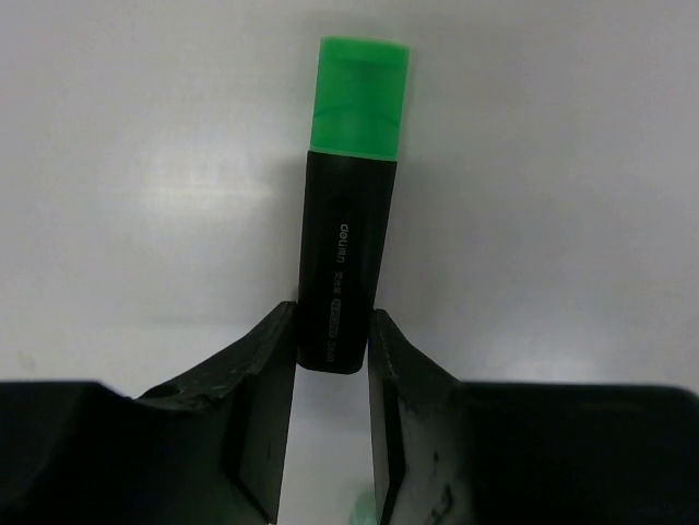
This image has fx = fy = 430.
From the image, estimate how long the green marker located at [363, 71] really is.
It comes to about 102 mm.
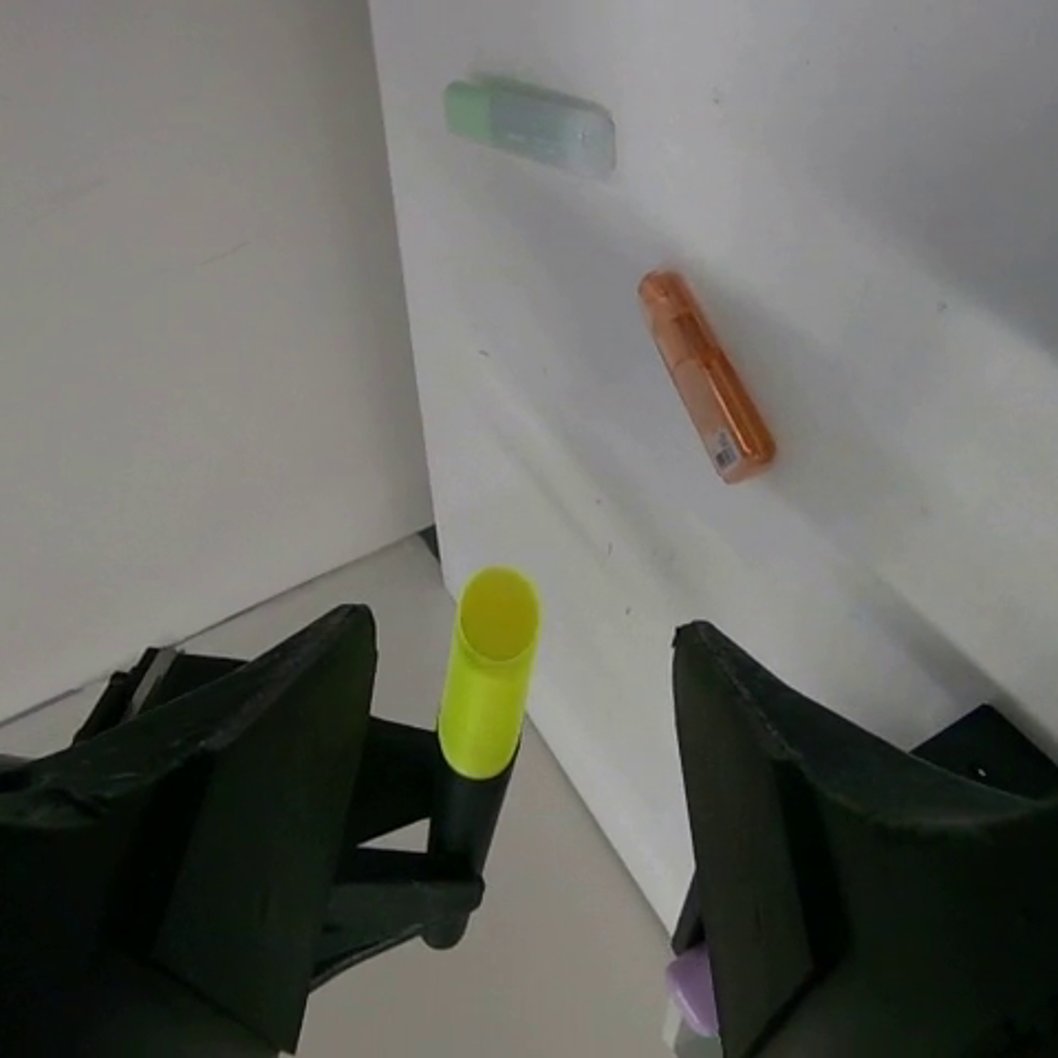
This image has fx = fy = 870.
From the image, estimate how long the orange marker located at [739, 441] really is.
It comes to about 83 mm.
